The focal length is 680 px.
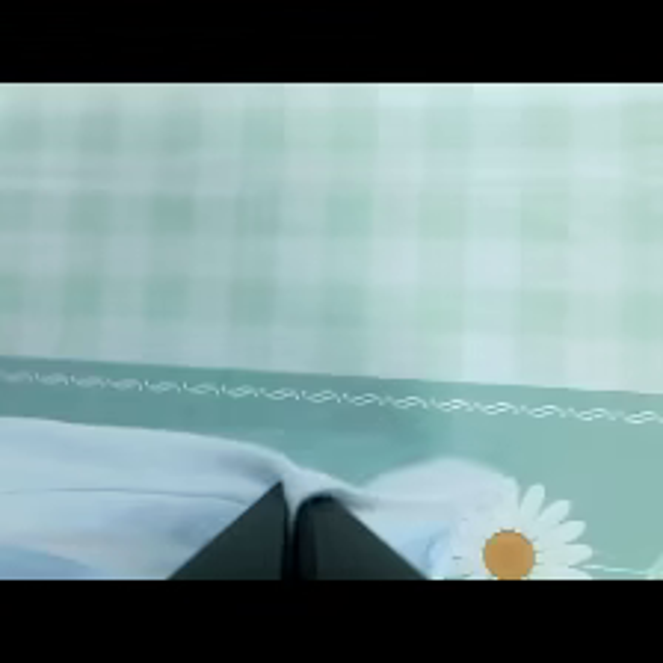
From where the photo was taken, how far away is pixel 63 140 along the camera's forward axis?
64.0 centimetres

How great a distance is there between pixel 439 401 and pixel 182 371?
0.720 feet

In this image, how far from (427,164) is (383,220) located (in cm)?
6.1

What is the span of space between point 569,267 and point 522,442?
5.72 inches

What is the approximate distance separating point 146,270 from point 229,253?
7.7 centimetres

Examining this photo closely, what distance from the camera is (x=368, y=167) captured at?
58.5 centimetres

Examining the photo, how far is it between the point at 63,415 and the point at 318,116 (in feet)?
1.144

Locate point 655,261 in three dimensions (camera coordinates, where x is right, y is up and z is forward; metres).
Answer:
(0.287, 0.084, 0.532)

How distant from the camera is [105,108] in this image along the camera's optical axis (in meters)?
0.638

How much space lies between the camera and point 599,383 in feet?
1.726

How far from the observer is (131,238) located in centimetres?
61.3

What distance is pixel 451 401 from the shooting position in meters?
0.546

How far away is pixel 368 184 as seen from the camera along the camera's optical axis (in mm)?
582

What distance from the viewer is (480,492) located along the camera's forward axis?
0.531 m

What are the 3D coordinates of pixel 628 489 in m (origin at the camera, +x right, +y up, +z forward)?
(0.256, -0.091, 0.511)

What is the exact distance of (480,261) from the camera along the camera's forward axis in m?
0.557

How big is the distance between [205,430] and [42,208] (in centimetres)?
26.2

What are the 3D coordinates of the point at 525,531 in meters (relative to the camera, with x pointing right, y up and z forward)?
(0.183, -0.125, 0.523)
